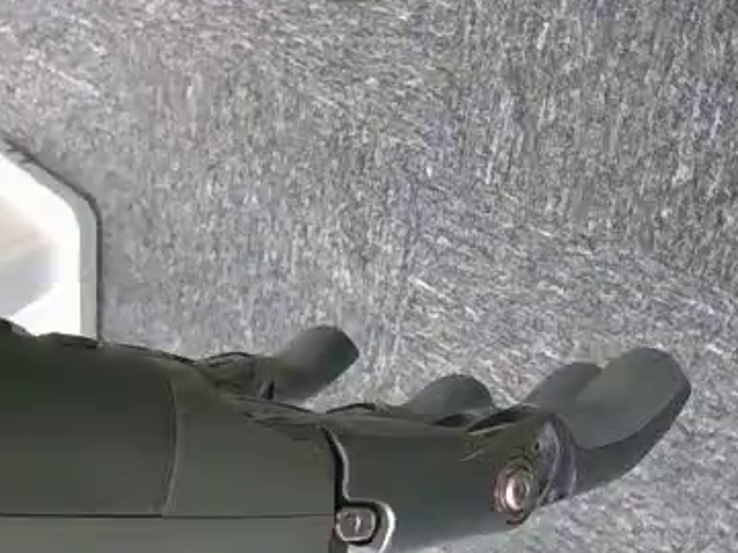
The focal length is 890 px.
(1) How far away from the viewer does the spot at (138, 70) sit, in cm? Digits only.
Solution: 102.2
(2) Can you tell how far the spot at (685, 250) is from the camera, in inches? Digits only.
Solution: 24.8
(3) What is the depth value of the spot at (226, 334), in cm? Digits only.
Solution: 106.8
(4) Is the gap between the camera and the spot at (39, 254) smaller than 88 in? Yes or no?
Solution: Yes
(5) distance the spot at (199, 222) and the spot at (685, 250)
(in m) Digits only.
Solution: 0.586
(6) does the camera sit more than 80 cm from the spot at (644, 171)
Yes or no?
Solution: No
